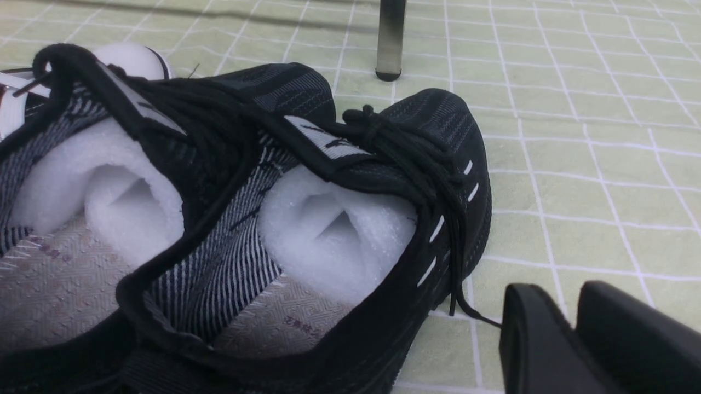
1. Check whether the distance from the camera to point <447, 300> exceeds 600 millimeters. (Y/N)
N
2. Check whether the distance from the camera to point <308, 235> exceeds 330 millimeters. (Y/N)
N
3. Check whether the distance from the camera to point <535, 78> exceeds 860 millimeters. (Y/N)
N
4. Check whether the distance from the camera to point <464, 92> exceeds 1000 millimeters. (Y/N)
N
